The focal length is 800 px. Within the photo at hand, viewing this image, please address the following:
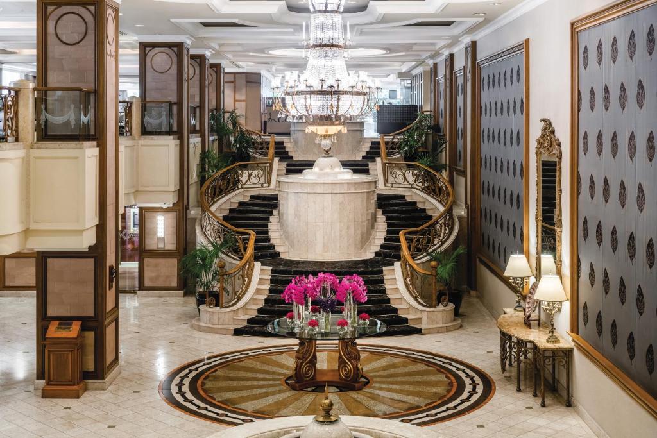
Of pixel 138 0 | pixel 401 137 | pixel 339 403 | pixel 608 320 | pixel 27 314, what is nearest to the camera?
pixel 608 320

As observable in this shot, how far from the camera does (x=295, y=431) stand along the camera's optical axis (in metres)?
6.56

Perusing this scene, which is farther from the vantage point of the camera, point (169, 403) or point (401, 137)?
point (401, 137)

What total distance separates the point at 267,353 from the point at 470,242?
18.6 feet

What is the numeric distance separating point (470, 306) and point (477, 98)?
386 centimetres

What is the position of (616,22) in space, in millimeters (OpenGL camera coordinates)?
(2670, 1827, -7398)

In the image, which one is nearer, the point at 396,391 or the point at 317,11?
the point at 396,391

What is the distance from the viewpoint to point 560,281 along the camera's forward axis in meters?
8.92

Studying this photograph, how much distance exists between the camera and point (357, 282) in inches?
378

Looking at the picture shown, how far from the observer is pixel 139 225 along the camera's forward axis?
52.3 feet

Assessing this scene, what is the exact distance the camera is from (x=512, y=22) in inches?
478

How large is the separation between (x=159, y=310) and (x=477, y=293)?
20.0ft

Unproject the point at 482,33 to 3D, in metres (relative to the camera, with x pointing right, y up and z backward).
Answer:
(2.80, 3.38, -14.55)

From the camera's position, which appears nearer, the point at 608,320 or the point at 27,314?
the point at 608,320

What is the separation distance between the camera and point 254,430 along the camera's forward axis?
6453mm

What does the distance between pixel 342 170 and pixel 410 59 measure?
6.95m

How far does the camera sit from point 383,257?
15055mm

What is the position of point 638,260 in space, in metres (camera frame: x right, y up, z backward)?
(2.66, -0.36, -6.85)

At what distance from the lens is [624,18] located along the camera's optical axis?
7184mm

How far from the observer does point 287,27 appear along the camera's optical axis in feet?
48.9

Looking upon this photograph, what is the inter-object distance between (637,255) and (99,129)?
6.11m

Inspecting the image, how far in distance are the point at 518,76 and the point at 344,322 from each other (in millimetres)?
4723

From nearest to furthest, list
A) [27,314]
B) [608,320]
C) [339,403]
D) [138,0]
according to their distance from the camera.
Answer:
[608,320] < [339,403] < [138,0] < [27,314]
